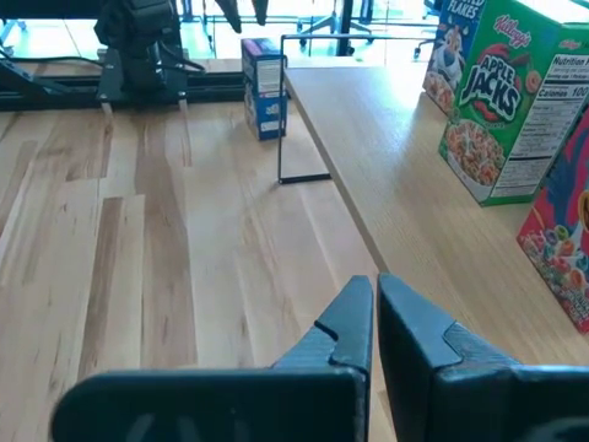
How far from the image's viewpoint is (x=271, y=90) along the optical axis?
547 mm

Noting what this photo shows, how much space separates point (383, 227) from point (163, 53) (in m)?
0.549

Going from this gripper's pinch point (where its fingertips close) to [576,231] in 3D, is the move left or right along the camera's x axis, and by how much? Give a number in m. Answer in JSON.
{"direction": "right", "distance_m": 0.120}

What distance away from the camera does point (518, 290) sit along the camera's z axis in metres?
0.209

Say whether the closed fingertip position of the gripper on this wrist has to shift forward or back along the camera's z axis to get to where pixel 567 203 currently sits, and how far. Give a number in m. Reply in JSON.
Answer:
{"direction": "forward", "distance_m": 0.084}

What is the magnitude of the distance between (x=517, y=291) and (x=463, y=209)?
7.1 centimetres

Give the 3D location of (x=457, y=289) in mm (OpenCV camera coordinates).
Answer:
(89, 37, 209)

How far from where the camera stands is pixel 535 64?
0.665 ft

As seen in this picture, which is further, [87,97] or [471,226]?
[87,97]

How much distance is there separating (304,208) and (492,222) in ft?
0.857

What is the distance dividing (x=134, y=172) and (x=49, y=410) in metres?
0.292

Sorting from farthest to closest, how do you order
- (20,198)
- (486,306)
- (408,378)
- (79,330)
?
(20,198)
(79,330)
(486,306)
(408,378)

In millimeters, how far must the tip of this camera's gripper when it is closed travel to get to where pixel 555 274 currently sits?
154

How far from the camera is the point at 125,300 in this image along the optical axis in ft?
1.238

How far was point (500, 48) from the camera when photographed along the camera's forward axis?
0.751 ft

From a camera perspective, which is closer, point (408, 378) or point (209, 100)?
point (408, 378)

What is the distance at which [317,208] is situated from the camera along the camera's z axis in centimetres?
48.4

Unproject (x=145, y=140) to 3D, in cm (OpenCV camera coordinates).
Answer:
(-20.4, -11.1, 57.5)

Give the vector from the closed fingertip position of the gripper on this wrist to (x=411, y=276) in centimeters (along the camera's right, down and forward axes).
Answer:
(4.2, 1.2, 10.8)

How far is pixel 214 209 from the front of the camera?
1.557 ft

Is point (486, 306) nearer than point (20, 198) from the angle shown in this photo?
Yes

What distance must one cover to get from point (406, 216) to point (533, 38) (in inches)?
4.85

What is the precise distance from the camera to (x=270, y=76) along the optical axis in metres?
0.535

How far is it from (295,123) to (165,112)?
20.0 cm

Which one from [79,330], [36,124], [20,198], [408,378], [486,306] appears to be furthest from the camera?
[36,124]

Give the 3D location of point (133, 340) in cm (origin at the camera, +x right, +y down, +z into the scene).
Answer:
(-13.3, 10.0, 34.8)

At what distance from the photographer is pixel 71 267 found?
0.405m
